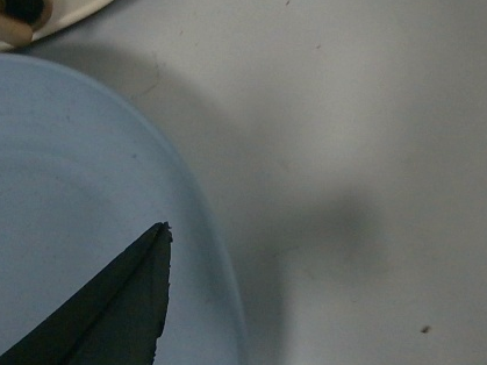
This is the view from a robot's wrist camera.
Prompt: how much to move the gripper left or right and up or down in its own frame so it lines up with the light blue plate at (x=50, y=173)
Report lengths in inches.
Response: left: 4.3 in, down: 1.6 in

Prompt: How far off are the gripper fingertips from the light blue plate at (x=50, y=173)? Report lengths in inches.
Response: about 5.5 in

